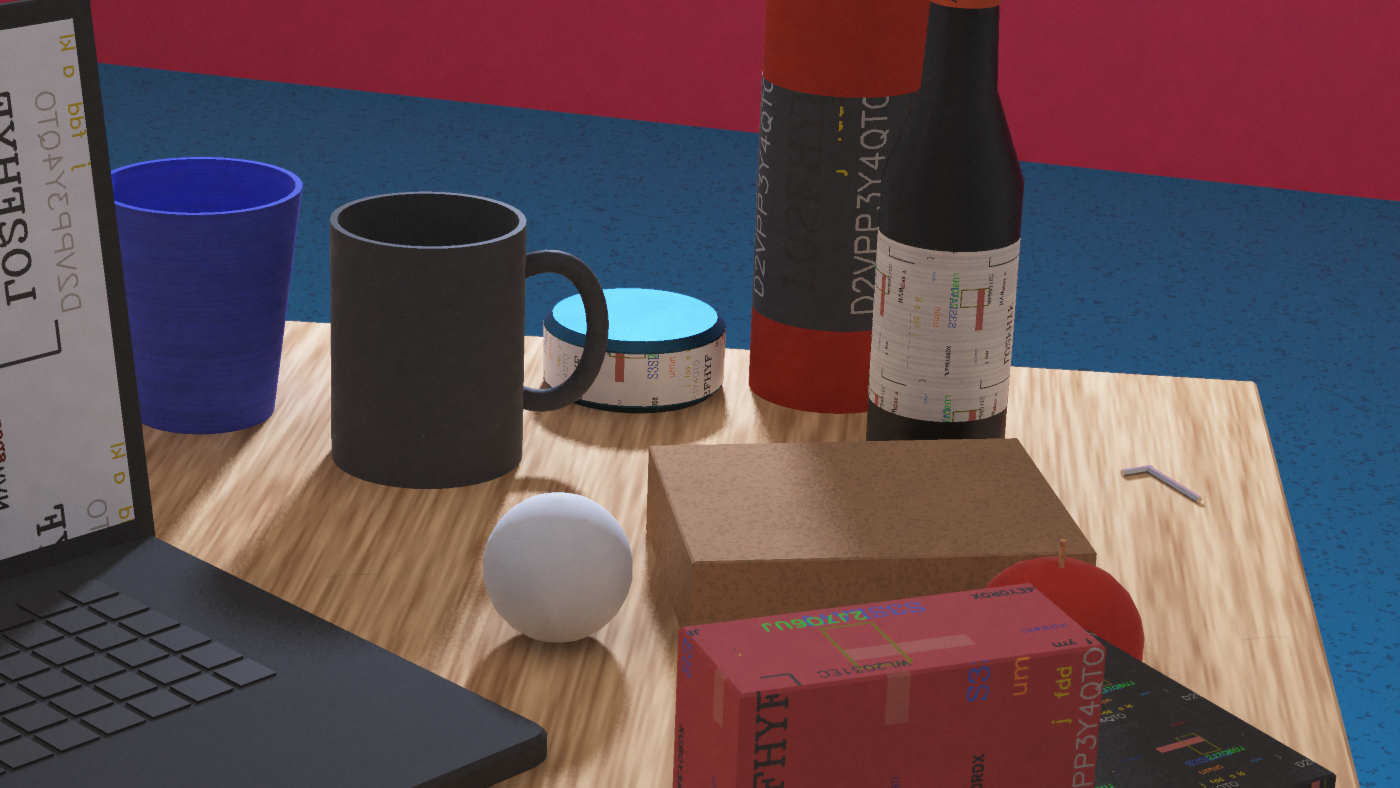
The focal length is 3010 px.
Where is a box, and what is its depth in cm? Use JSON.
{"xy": [844, 522], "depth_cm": 116.6}
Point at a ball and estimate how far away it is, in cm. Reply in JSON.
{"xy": [558, 567], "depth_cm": 111.2}
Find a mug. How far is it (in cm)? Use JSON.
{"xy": [440, 338], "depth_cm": 126.3}
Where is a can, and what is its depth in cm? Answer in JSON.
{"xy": [642, 351], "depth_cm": 136.7}
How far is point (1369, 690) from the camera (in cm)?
284.3
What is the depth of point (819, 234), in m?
1.36
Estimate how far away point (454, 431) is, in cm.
127.9
